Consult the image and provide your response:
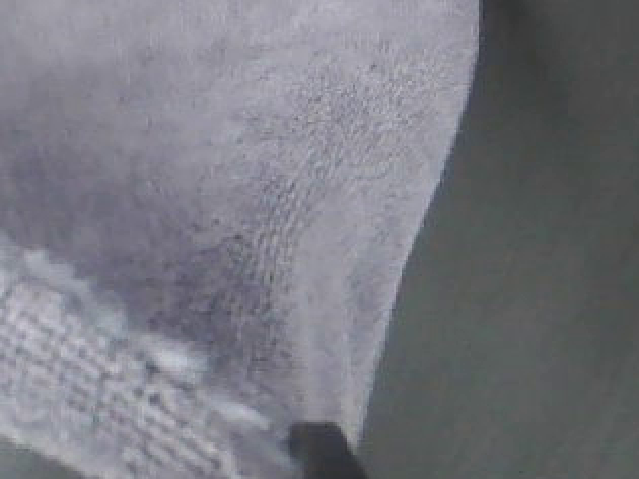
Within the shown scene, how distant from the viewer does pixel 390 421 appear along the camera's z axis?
1.237ft

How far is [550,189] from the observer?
0.365 metres

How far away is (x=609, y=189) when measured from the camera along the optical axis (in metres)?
0.361

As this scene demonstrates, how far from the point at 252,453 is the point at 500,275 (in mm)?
273

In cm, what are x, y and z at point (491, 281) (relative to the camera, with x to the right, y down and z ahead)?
(6.2, 1.5, 36.9)

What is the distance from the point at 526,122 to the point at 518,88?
0.013 m

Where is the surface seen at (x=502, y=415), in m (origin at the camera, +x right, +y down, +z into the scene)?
(0.066, 0.063, 0.369)

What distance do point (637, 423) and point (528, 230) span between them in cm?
7.7

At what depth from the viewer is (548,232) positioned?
0.365 meters

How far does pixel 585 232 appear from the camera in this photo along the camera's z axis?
363mm

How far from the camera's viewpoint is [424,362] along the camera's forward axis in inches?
14.73

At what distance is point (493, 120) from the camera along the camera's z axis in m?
0.368

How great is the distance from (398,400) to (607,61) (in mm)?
142

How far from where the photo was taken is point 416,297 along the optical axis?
14.73 inches

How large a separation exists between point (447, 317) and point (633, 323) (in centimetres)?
6.4

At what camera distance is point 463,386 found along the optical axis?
372mm

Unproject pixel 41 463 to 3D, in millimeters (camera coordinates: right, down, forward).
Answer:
(-112, 90, 405)

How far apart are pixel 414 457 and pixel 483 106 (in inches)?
5.14
